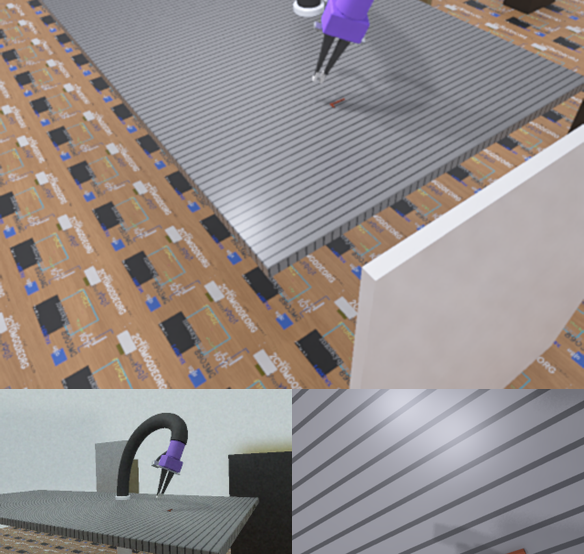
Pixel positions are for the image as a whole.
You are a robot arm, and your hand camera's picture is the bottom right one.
Along the viewing direction, how far away is the surface at <406, 509>? Use mm. 205
Along the viewing direction, how far away is the surface at <352, 499>? Use mm. 214
Along the viewing direction, how far away is the surface at <487, 497>? Use mm. 190
Along the viewing direction, how far away is the surface at <487, 534>? Use mm. 195
Along the viewing direction, how far away is the surface at <303, 480>? Use mm. 221
Along the viewing direction, how far away is the surface at <333, 437>? Use mm. 206
Give me the depth of the surface at <387, 390>. Use mm. 189
Calculate the distance from the surface at <387, 390> to the surface at <333, 437>. Use mm. 58
